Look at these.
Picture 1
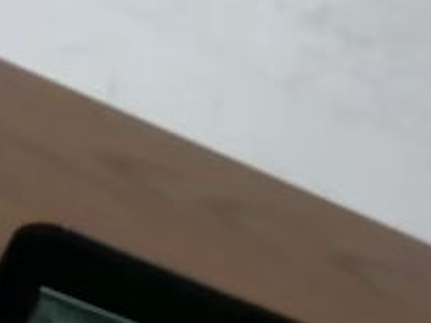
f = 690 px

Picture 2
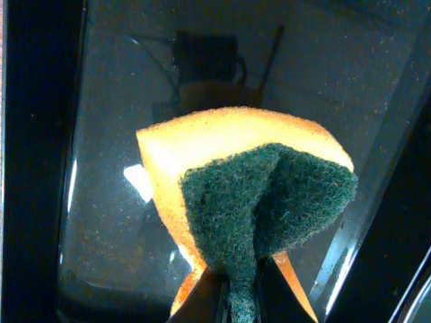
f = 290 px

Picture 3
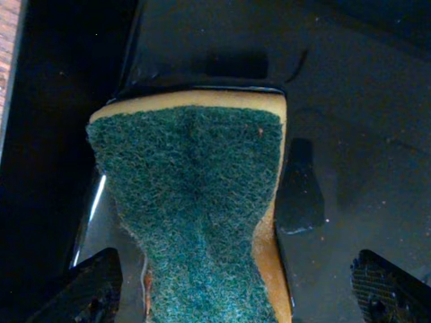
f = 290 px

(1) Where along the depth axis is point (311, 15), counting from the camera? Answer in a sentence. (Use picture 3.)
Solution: The z-distance from the camera to point (311, 15) is 9.6 centimeters.
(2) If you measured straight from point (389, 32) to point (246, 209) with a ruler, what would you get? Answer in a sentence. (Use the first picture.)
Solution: distance from point (389, 32) to point (246, 209) is roughly 17.4 centimeters
